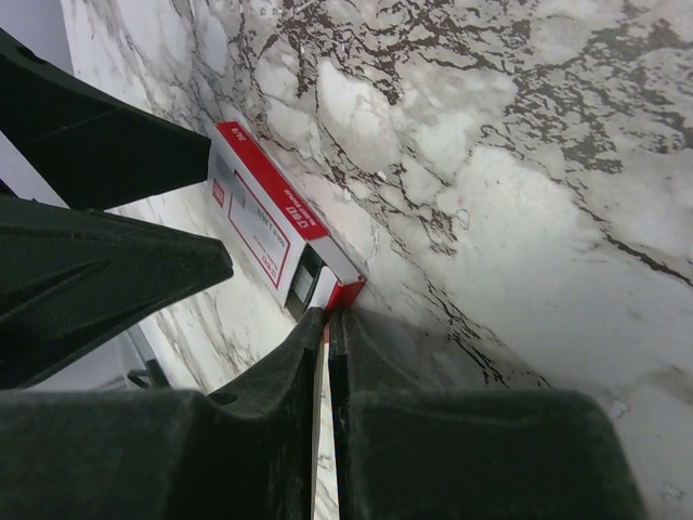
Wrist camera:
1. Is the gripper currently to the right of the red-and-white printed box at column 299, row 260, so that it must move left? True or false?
true
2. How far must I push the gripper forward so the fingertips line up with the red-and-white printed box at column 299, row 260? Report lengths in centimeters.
1.5 cm
